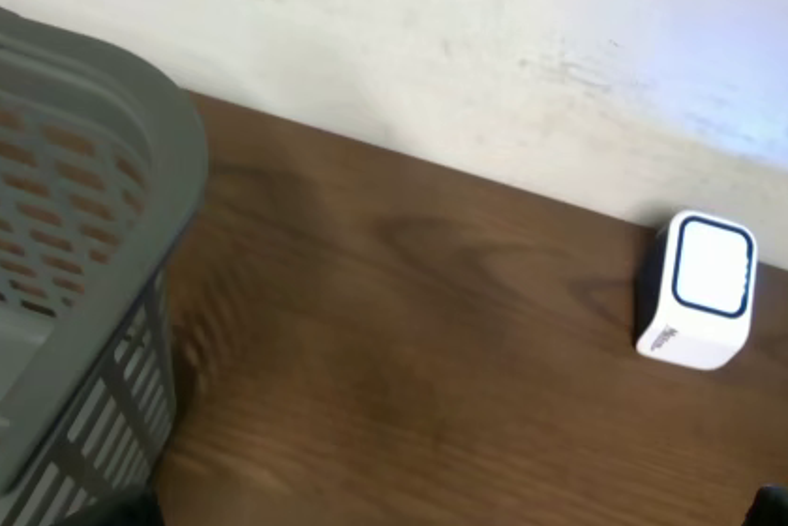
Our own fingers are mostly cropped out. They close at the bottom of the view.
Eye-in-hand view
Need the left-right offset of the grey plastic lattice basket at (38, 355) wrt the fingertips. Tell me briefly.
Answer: That's 13.3 cm to the left.
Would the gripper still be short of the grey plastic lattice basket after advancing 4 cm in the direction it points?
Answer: Yes.
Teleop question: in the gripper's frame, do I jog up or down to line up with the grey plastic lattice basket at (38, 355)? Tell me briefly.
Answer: Move down.
